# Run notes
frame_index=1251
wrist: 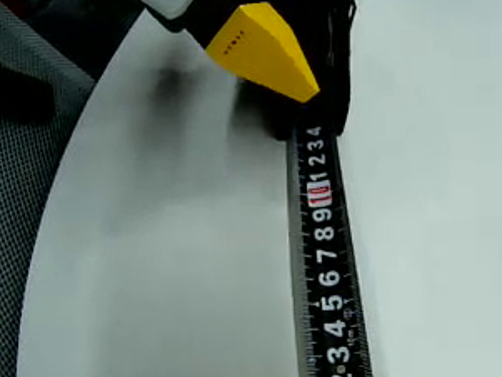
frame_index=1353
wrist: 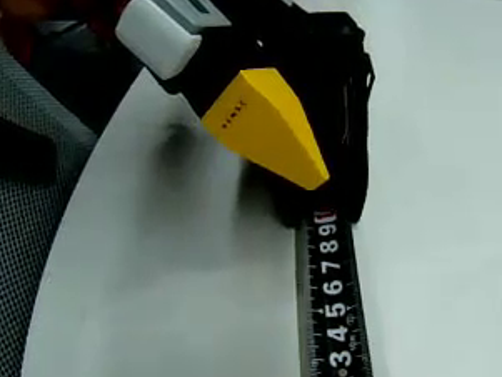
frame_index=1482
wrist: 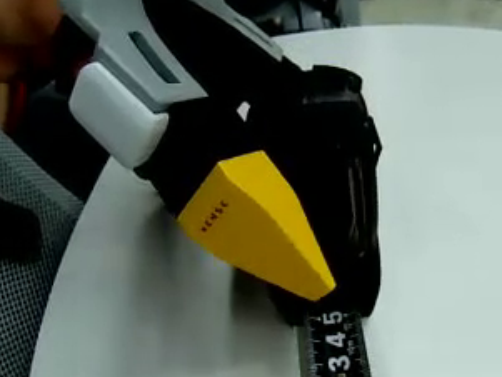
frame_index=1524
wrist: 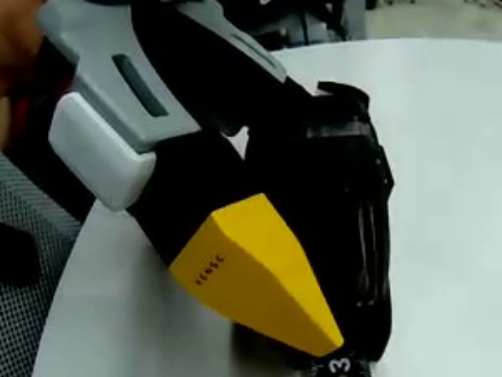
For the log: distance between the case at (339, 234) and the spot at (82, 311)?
17.5 centimeters.
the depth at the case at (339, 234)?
9.6 centimeters.
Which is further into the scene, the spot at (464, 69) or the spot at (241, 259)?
The spot at (464, 69).
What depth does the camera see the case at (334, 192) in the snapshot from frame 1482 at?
11.8 centimeters.
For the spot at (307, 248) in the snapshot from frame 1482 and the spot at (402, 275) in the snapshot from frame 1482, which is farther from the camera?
The spot at (402, 275) in the snapshot from frame 1482.
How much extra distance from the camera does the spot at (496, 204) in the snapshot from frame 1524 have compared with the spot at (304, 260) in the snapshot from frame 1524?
7.2 centimeters.
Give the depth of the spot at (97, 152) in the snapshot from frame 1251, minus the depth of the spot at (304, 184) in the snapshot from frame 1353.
10.3 centimeters.
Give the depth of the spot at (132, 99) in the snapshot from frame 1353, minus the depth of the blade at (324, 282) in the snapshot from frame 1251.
19.7 centimeters.
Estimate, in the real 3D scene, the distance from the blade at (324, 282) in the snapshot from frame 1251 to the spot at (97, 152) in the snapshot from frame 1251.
18.6 centimeters.
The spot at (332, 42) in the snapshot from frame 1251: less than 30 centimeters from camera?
Yes.
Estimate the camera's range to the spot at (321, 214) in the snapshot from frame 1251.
14.6 centimeters.
